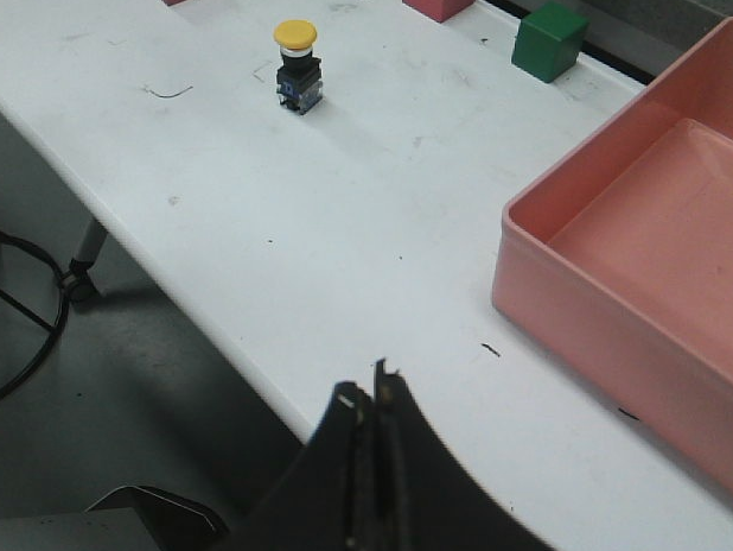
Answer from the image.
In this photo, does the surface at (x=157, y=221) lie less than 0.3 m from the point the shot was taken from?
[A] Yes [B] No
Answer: [B]
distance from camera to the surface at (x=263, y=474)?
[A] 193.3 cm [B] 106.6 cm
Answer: [B]
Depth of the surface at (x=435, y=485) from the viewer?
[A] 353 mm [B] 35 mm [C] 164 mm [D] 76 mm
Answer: [D]
